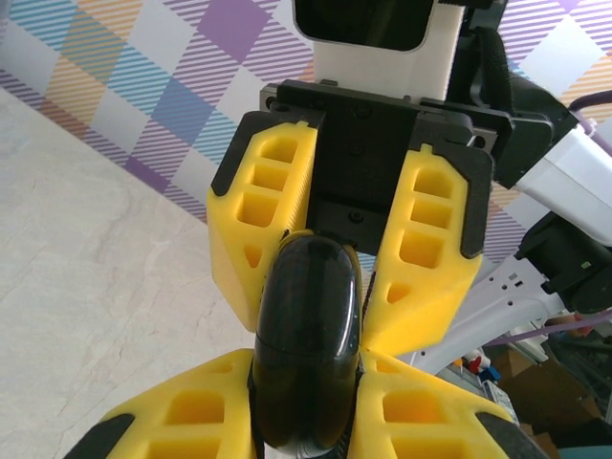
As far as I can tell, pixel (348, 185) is 15.5 centimetres from the camera.
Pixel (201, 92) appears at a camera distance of 64.9 centimetres.
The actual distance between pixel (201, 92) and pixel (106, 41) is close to 17.4 centimetres.
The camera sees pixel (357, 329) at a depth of 6.8 centimetres.
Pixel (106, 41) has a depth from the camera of 62.3 centimetres.
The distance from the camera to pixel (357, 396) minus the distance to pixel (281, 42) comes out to -53.4 centimetres.
